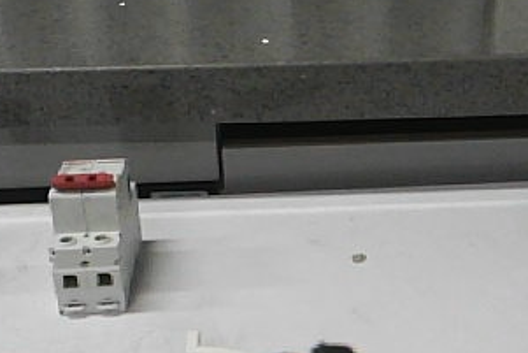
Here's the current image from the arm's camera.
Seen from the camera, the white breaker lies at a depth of 0.46 m.
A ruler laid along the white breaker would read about 0.08 m.
